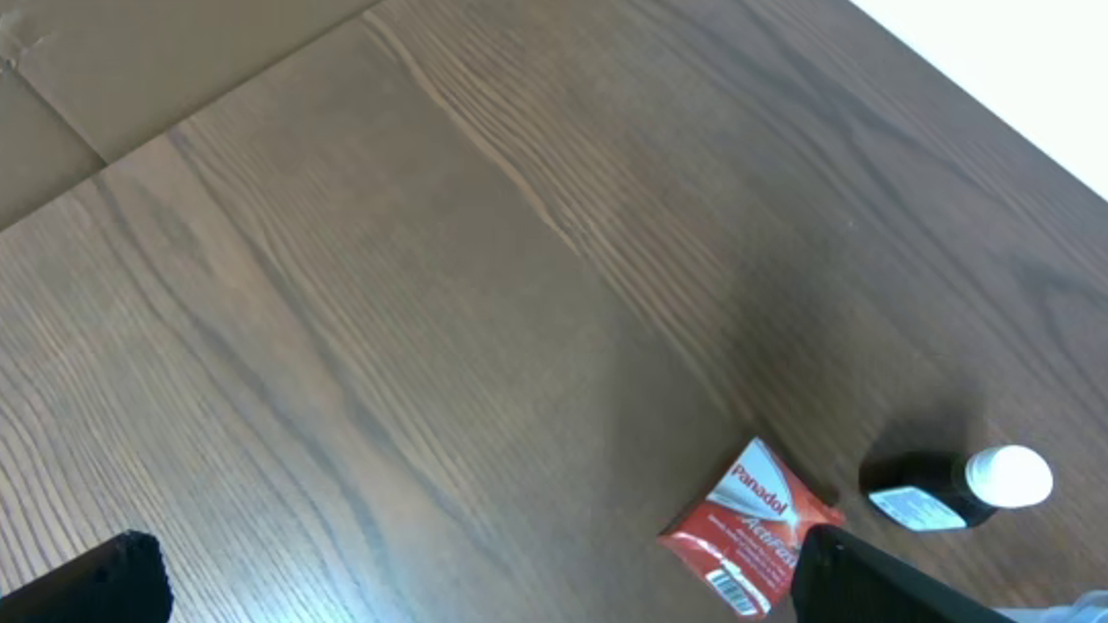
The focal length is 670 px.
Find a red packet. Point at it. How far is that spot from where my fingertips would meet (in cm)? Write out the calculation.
Where the fingertips would meet: at (458, 564), depth ≈ 9.5 cm
Red packet: at (739, 536), depth ≈ 39.5 cm
Forward = object depth − fingertip depth = 39.5 − 9.5 = 30.0 cm
Right of the fingertips ≈ 16.5 cm
Down from the fingertips ≈ 9.0 cm
Distance = √(forward² + right² + down²) = √(30.0² + 16.5² + 9.0²) = 35.4 cm
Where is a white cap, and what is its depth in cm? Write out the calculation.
Position in the image: (1006, 470)
Edge pixels: (1008, 446), (1008, 507)
Apparent size = 507 − 446 = 61 px
Actual size ≈ 3.1 cm
Depth = focal length × actual size ÷ apparent size = 670 × 3.1 ÷ 61 = 34.0 cm
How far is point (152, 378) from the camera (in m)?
0.472
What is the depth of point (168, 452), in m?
0.454
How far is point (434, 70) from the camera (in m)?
0.558
